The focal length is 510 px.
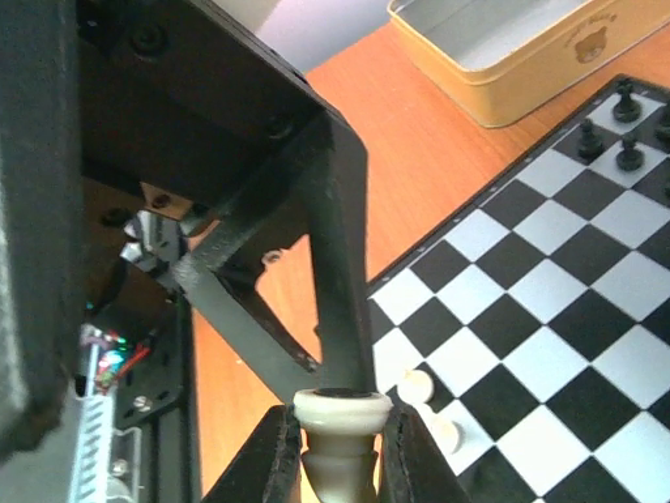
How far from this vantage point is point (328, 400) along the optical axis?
84 mm

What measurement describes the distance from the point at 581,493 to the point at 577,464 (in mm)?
12

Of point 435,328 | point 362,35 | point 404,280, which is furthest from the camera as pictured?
point 362,35

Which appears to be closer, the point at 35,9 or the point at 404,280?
the point at 35,9

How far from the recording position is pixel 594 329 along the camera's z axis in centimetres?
26.5

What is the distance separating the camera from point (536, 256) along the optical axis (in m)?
0.306

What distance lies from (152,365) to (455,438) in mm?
272

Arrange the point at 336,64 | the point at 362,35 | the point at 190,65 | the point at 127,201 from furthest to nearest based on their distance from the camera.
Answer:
1. the point at 362,35
2. the point at 336,64
3. the point at 127,201
4. the point at 190,65

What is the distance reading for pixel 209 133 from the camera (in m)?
0.132

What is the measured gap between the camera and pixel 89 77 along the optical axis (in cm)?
10.7

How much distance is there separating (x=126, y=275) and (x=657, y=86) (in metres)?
0.418

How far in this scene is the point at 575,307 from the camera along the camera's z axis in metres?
0.277

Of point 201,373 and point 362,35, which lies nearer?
point 201,373

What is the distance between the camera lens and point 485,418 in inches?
10.47

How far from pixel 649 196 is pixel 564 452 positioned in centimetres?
15.6

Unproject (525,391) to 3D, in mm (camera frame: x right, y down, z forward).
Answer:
(99, 73, 264)

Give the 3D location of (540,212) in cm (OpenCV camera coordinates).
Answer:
(13.0, -2.5, 32.3)

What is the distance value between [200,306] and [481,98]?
0.315 metres

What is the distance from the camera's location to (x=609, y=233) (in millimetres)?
292

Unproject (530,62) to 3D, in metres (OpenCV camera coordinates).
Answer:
(0.142, -0.138, 0.369)

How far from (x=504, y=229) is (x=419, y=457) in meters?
0.279

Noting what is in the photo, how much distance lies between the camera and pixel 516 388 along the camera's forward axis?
0.267 m

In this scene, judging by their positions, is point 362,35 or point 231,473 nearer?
point 231,473
